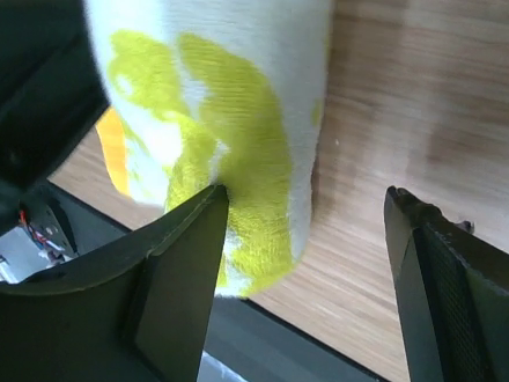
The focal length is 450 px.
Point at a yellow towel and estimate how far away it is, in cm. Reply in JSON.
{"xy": [219, 93], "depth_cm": 12.3}
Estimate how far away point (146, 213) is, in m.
0.311
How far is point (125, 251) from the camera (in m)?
0.088
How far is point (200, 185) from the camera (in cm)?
14.0
